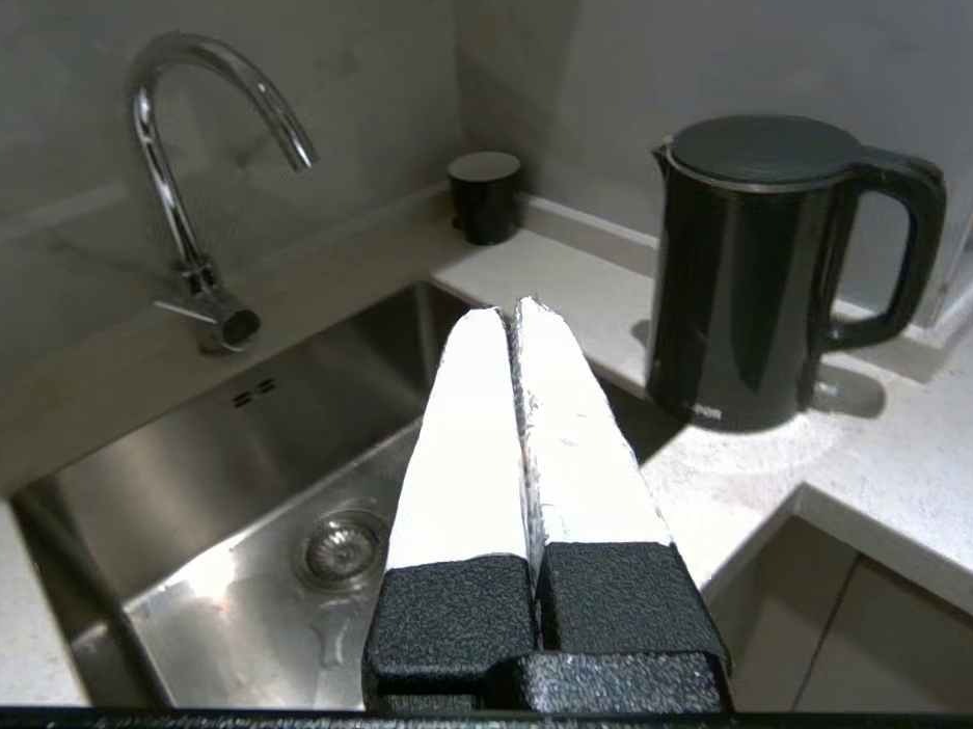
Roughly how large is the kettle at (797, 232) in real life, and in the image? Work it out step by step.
True size ≈ 24.2 cm
Edge pixels: (793, 415), (801, 117)
Apparent size = √((801 - 793)² + (415 - 117)²) = 298 px
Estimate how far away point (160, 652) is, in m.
0.707
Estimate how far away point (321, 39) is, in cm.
75.5
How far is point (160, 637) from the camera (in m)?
0.722
